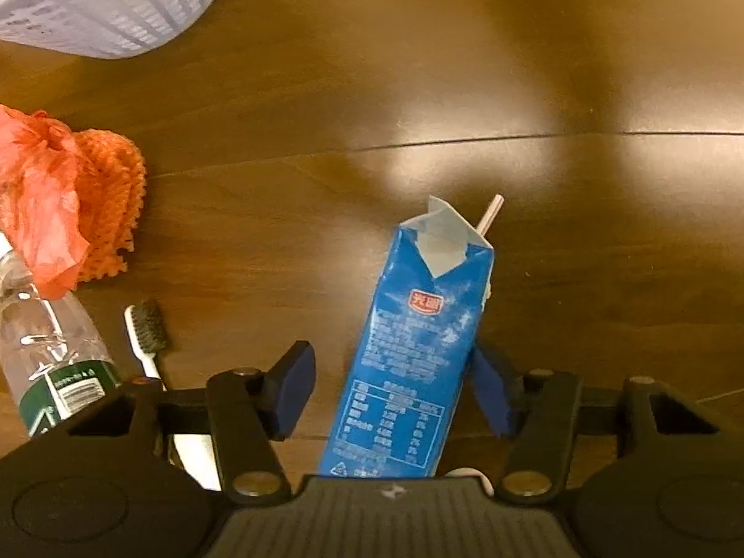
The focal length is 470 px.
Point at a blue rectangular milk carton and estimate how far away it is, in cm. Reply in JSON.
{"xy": [434, 286], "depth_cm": 15.2}
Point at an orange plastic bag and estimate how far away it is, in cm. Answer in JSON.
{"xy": [63, 191], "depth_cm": 17.0}
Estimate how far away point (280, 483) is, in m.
0.061
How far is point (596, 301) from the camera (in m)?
0.203
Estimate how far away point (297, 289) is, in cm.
22.1
